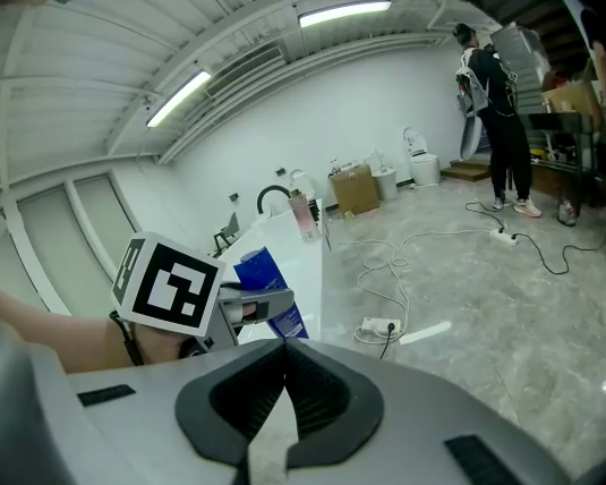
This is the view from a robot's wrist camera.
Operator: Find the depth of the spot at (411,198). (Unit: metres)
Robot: Around 2.215 m
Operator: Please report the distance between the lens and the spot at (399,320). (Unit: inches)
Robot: Around 31.0 in
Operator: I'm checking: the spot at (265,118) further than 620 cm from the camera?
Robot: No
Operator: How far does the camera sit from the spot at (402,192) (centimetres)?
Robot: Around 262.8 cm
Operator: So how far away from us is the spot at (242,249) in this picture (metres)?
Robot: Around 1.103 m
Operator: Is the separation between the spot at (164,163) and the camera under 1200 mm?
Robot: No
